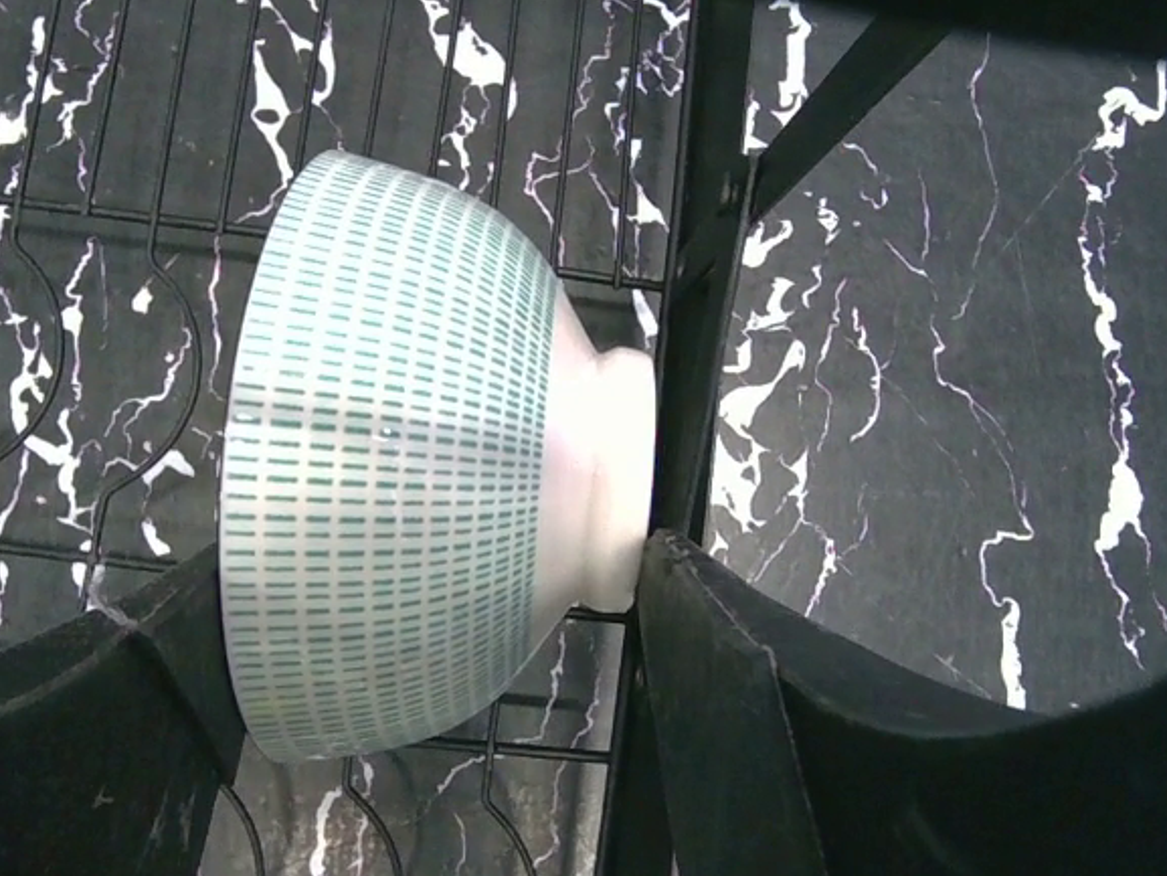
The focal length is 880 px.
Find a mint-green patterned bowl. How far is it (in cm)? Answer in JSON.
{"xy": [441, 429], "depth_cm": 12.2}
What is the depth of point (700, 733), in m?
0.104
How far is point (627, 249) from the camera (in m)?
0.263
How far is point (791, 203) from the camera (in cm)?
26.7
